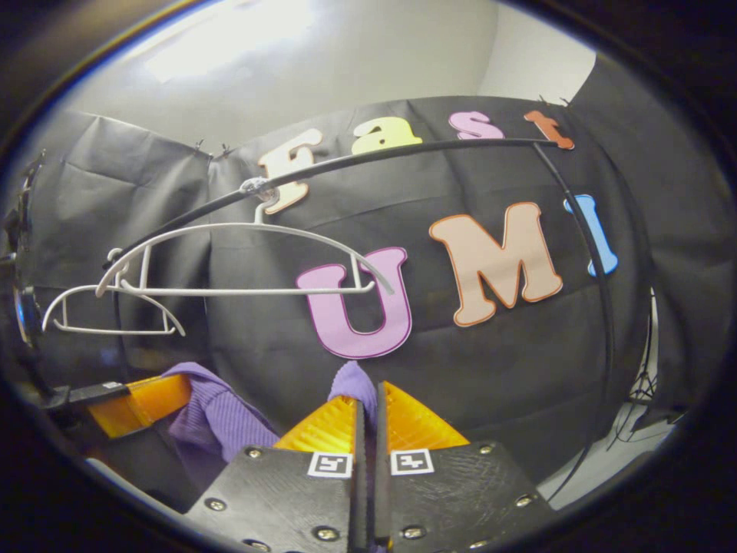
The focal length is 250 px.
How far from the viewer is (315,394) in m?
0.58

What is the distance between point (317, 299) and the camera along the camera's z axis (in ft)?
2.11

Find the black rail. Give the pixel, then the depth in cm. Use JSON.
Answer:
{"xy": [397, 153], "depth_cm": 31.5}

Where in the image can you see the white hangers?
(105, 312)

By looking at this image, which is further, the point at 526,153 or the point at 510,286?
the point at 526,153

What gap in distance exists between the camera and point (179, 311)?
576 mm

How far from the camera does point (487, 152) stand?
2.155ft

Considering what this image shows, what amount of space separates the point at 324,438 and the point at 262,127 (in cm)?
128.5

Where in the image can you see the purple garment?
[352,381]

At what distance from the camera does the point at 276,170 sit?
2.525 ft

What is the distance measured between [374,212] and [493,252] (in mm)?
338

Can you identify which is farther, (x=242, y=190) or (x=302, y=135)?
(x=302, y=135)

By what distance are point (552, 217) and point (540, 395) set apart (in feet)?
1.90

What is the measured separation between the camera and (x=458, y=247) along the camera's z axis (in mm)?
576

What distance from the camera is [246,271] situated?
2.309 ft

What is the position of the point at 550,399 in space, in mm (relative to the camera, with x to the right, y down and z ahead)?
(508, 383, 463)

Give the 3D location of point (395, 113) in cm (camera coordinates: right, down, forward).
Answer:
(10.9, -74.1, 77.8)

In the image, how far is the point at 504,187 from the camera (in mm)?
612

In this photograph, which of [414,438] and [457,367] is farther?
[457,367]

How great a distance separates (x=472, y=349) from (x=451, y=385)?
11.4 centimetres
